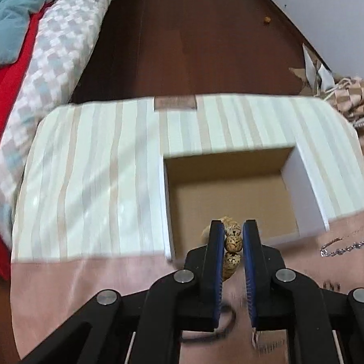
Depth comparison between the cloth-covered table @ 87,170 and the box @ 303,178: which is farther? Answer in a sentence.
That's the cloth-covered table.
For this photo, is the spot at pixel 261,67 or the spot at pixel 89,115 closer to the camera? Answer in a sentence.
The spot at pixel 89,115 is nearer.
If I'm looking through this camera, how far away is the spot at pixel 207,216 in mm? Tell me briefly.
Estimated at 333 mm.
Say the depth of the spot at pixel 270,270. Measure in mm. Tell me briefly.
85 mm or so.
